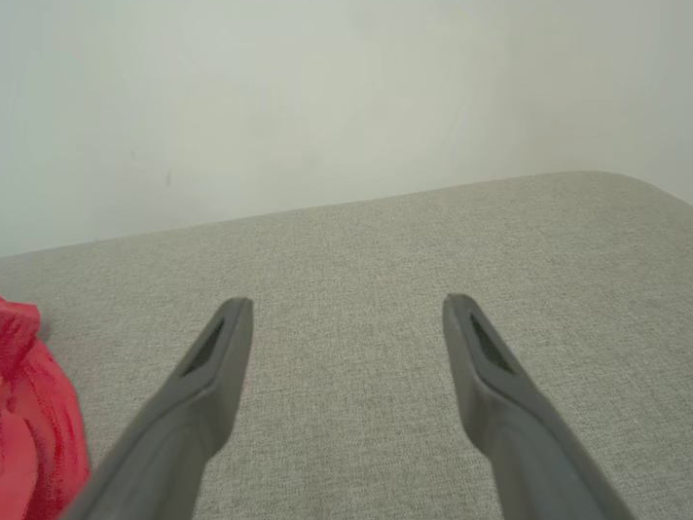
What's the camera depth reading for the surface at x=459, y=122? [m]
0.597
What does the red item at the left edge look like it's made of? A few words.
Soft fabric
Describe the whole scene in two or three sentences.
A broad grey woven-textured surface fills most of the view, with a plain pale wall behind it. A crumpled red item is partly visible at the left edge. Two dark gripper fingers reach in from the bottom, apart from each other.
What depth does the camera see the plain white wall at x=364, y=56 at? [m]
0.562
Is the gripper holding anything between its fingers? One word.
No
Taking 0.8 m as the threshold, is the surface at x=509, y=147 beyond it from the camera? Reply YES or NO.
NO
Now determine: the surface at x=339, y=429 or the surface at x=692, y=55, which is farther from the camera?
surface at x=692, y=55
